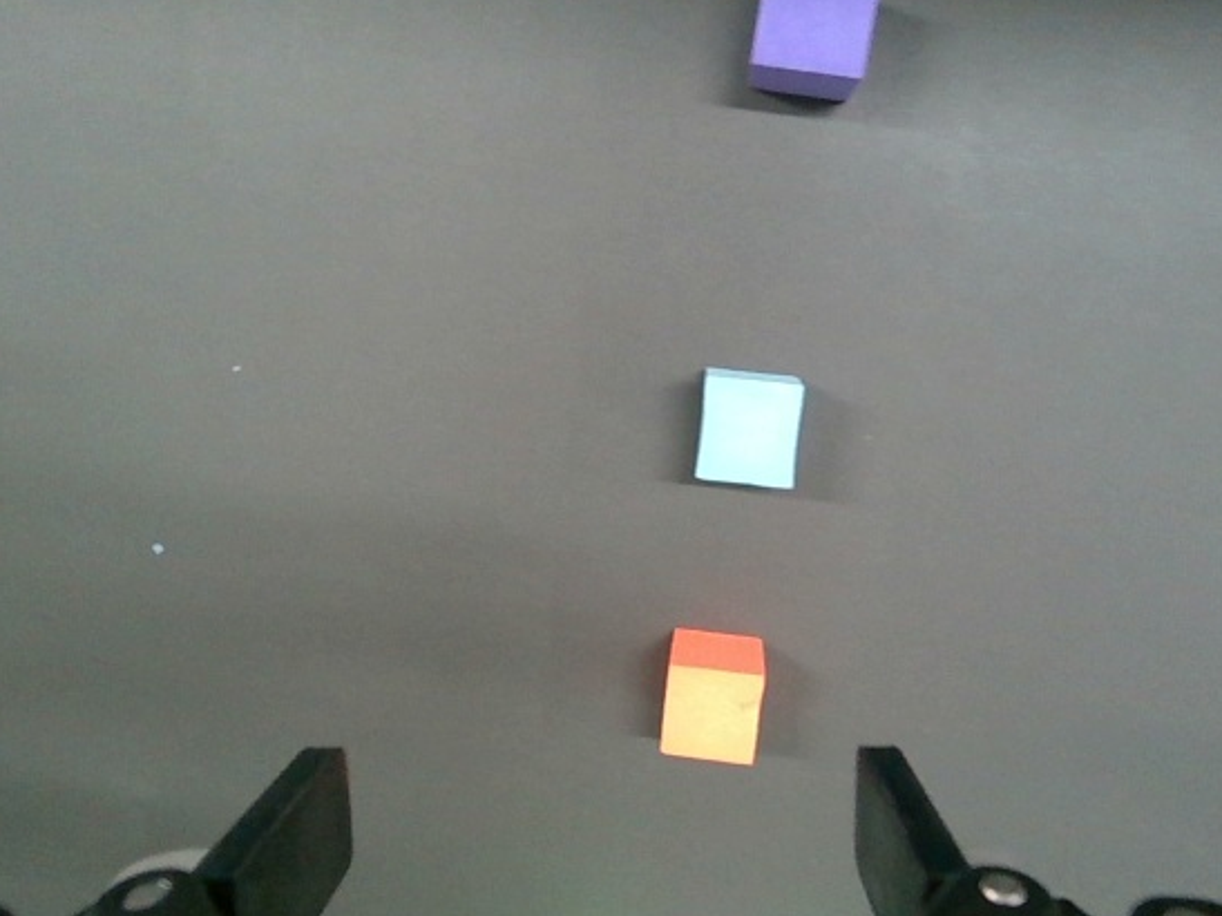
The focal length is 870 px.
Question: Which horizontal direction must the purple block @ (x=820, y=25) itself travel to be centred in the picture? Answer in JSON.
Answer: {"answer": "left"}

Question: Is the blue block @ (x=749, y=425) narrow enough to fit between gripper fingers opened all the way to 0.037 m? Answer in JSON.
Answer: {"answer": false}

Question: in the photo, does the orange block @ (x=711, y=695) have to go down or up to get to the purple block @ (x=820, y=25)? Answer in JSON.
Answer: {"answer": "up"}

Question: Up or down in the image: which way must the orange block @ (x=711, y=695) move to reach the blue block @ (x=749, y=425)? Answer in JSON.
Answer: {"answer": "up"}

